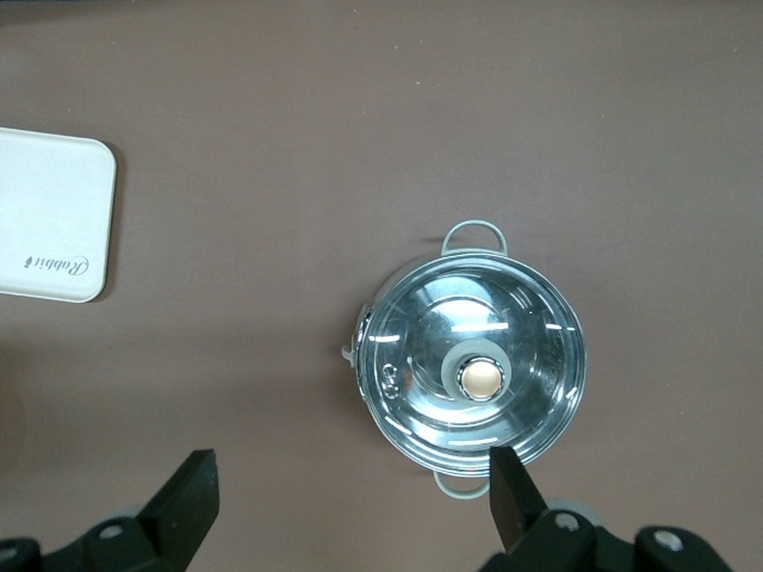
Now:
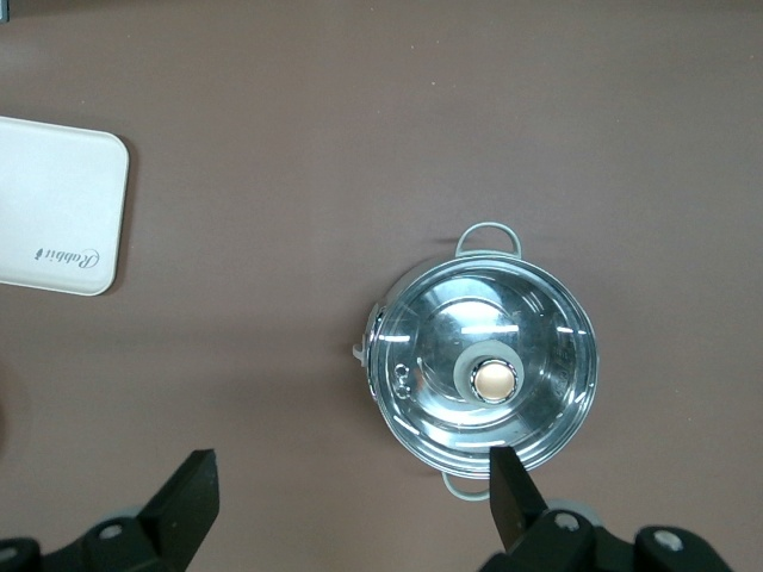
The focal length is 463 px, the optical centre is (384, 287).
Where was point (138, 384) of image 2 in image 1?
[131, 389]
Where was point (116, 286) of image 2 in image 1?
[106, 292]
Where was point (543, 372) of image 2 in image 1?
[533, 369]
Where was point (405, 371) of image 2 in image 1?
[393, 370]
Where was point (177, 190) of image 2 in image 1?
[164, 195]
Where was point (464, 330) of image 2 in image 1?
[454, 329]
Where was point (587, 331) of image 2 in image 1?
[575, 328]
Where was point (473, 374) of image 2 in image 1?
[460, 373]
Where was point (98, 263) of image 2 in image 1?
[87, 270]
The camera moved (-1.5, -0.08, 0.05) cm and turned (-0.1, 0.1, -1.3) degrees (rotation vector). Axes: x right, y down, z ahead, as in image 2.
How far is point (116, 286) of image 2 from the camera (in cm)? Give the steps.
Match in image 1: (106, 292)
Lens distortion: small
Corrected for the turn = (106, 292) rotated by (0.1, -0.1, 1.3) degrees = (105, 285)
Parallax in x = 105 - 116 = -11 px
Pixels from centre = 105 - 384 = -279 px
Depth = (focal length * move right - pixels from centre * move ahead) / parallax = (463 * (-1.5) - (-279) * 0.05) / (-11) = (-694.5 - (-13.95)) / (-11) = -680.55 / (-11) = 61.9 cm
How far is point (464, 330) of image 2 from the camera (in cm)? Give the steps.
Match in image 1: (454, 329)
Lens distortion: small
Corrected for the turn = (454, 329) rotated by (0.1, -0.1, 1.3) degrees = (452, 330)
Parallax in x = 452 - 464 = -12 px
Pixels from centre = 452 - 384 = 68 px
Depth = (focal length * move right - pixels from centre * move ahead) / parallax = (463 * (-1.5) - 68 * 0.05) / (-12) = (-694.5 - 3.4) / (-12) = -697.9 / (-12) = 58.2 cm
